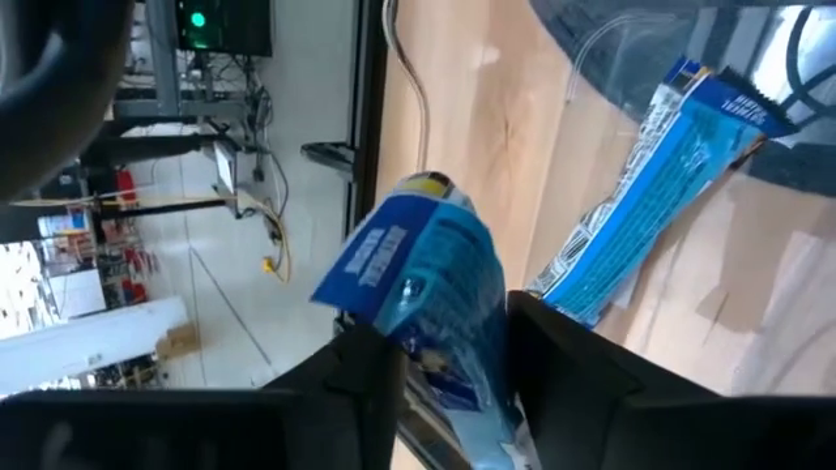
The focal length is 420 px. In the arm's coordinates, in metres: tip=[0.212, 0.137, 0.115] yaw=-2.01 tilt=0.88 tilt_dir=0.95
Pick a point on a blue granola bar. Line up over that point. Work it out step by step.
Blue granola bar: pixel (425, 281)
Where the gripper would land: (648, 246)
Error right in the image ≈ 0.019 m (as if seen from straight overhead; perspective puts the point's pixel left of the landing spot)
Error up in the image ≈ 0.019 m (as if seen from straight overhead; perspective puts the point's pixel below the landing spot)
Image right, in the arm's axes = (cos(yaw), sin(yaw)) = (cos(-2.01), sin(-2.01)) = (-0.425, -0.905)
Image up, in the arm's axes = (-sin(yaw), cos(yaw)) = (0.905, -0.425)
Move = error right × image right + error up × image up = 0.019 × (-0.425, -0.905) + 0.019 × (0.905, -0.425) = (0.009, -0.025) m
Target = tip + move = (0.212, 0.137) + (0.009, -0.025) = (0.221, 0.112) m
Length of the move = √(0.009² + (-0.025)²) = 0.027 m
Lined up to begin with (within 0.02 m)? 0.027 ≥ 0.02, so no
